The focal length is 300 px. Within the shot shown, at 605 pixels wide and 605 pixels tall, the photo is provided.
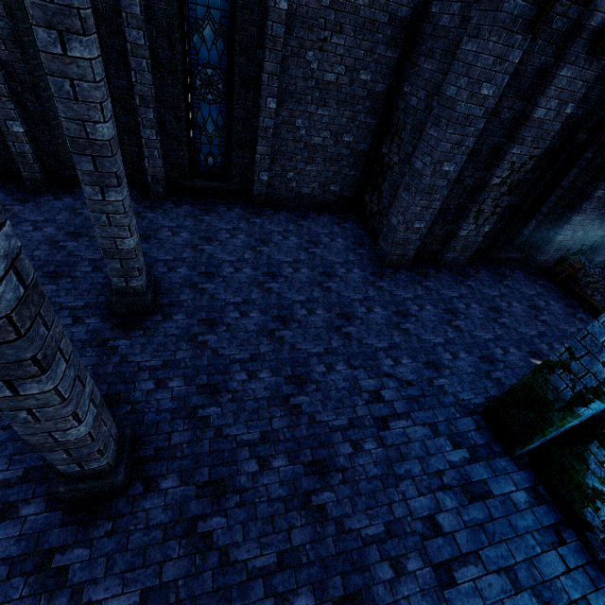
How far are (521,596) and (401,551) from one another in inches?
63.0

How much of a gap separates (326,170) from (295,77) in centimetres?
266

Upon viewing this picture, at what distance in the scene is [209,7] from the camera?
6863mm

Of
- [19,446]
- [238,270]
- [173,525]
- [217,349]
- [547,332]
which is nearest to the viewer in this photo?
[173,525]

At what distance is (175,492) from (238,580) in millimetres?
1266

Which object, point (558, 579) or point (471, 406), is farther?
point (471, 406)

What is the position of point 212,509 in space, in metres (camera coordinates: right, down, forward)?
(-1.17, 2.68, 3.92)

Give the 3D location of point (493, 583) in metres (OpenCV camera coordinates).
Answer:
(2.49, 3.66, 3.94)

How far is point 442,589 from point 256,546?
7.91 ft

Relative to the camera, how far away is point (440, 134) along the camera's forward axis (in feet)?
21.4

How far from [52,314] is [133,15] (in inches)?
296

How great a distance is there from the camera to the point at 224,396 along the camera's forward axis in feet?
16.5

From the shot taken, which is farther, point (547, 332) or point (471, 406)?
point (547, 332)

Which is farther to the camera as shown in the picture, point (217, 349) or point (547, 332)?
point (547, 332)

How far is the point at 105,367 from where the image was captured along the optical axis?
16.4ft

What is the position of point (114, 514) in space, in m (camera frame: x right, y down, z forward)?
(-2.29, 2.59, 3.69)

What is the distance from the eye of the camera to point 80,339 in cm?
528

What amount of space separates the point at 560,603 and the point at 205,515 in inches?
186

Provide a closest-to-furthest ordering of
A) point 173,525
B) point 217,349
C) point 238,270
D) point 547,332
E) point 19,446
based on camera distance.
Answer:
point 173,525
point 19,446
point 217,349
point 238,270
point 547,332

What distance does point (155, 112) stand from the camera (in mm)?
7594

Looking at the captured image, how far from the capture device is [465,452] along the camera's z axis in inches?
204

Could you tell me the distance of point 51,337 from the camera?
2.26 m

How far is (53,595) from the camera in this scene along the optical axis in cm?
314
